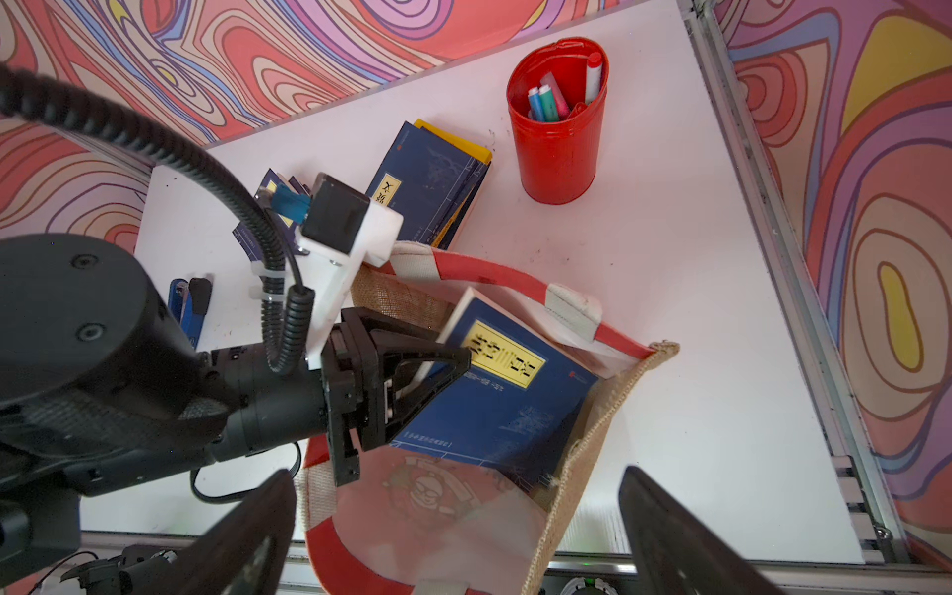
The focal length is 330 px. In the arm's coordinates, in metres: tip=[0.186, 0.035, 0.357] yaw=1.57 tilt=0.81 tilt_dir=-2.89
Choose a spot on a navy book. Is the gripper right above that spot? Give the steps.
Navy book: at (500, 420)
Going straight down, the gripper lands at: (527, 433)
Offset right in the image ≈ -0.022 m
Offset up in the image ≈ 0.013 m
Image right, in the arm's axes = (cos(yaw), sin(yaw)) = (cos(1.57), sin(1.57)) = (0.001, 1.000)
Image up, in the arm's axes = (-sin(yaw), cos(yaw)) = (-1.000, 0.001)
Move = offset right × image right + offset up × image up = -0.022 × (0.001, 1.000) + 0.013 × (-1.000, 0.001) = (-0.013, -0.022) m
Target = tip + move = (0.186, 0.035) + (-0.013, -0.022) = (0.173, 0.013) m
Distance to move = √((-0.013)² + (-0.022)²) = 0.026 m
Lined up (within 0.02 m)? 0.026 ≥ 0.02, so no
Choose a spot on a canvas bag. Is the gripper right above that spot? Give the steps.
Canvas bag: at (566, 317)
Going straight down, the gripper lands at: (527, 433)
Offset right in the image ≈ 0.041 m
Offset up in the image ≈ 0.082 m
Image right, in the arm's axes = (cos(yaw), sin(yaw)) = (cos(1.57), sin(1.57)) = (0.001, 1.000)
Image up, in the arm's axes = (-sin(yaw), cos(yaw)) = (-1.000, 0.001)
Move = offset right × image right + offset up × image up = 0.041 × (0.001, 1.000) + 0.082 × (-1.000, 0.001) = (-0.082, 0.041) m
Target = tip + move = (0.186, 0.035) + (-0.082, 0.041) = (0.104, 0.076) m
Distance to move = √((-0.082)² + 0.041²) = 0.092 m
Lined up (within 0.02 m)? 0.092 ≥ 0.02, so no
